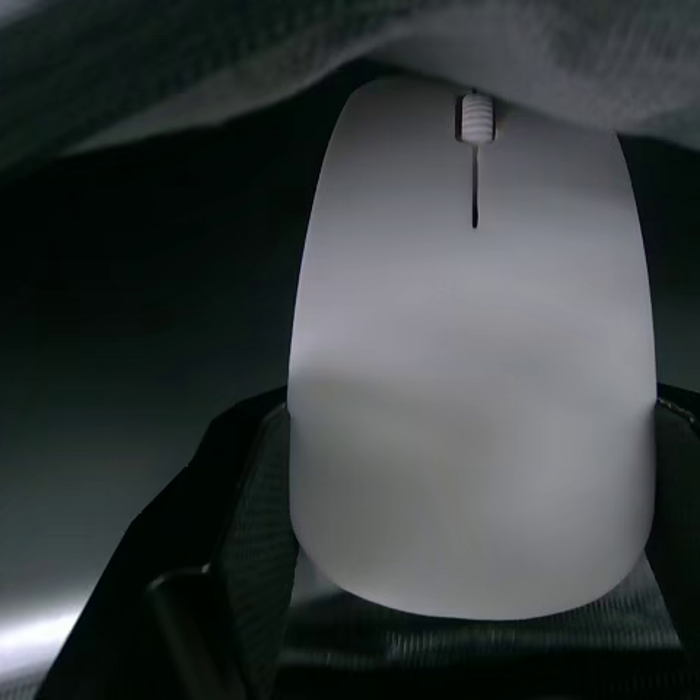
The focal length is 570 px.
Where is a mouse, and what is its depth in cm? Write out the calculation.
Location: (471, 363)
Opposite edges: (293, 346), (654, 352)
Apparent span = √((654 − 293)² + (352 − 346)²) = 361 px
Actual span ≈ 5.5 cm
Depth = focal length × actual span ÷ apparent span = 570 × 5.5 ÷ 361 = 8.7 cm
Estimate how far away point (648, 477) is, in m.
0.084
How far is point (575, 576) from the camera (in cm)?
7.9
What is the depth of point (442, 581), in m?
0.080
